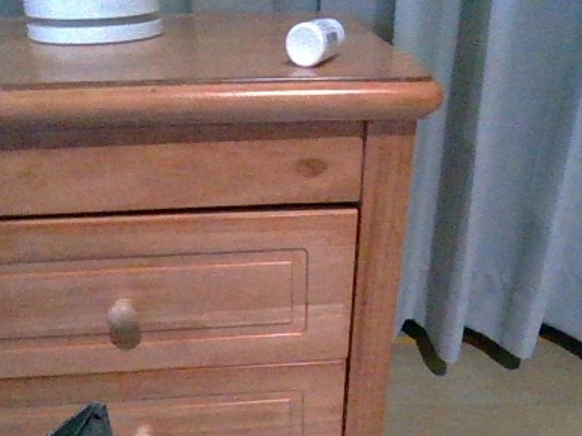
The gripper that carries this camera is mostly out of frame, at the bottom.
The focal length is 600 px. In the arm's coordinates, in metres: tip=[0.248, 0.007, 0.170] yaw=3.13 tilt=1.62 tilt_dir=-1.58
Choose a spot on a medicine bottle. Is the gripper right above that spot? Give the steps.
Medicine bottle: at (315, 42)
Where the gripper would land: below the image
Error right in the image ≈ 0.002 m
Error up in the image ≈ 0.383 m
Image right, in the arm's axes = (cos(yaw), sin(yaw)) = (cos(3.13), sin(3.13)) = (-1.000, 0.012)
Image up, in the arm's axes = (-sin(yaw), cos(yaw)) = (-0.012, -1.000)
Move = error right × image right + error up × image up = 0.002 × (-1.000, 0.012) + 0.383 × (-0.012, -1.000) = (-0.007, -0.383) m
New position = tip + move = (0.248, 0.007) + (-0.007, -0.383) = (0.241, -0.376) m
Distance to move = √((-0.007)² + (-0.383)²) = 0.383 m
Lined up (within 0.02 m)? 0.383 ≥ 0.02, so no
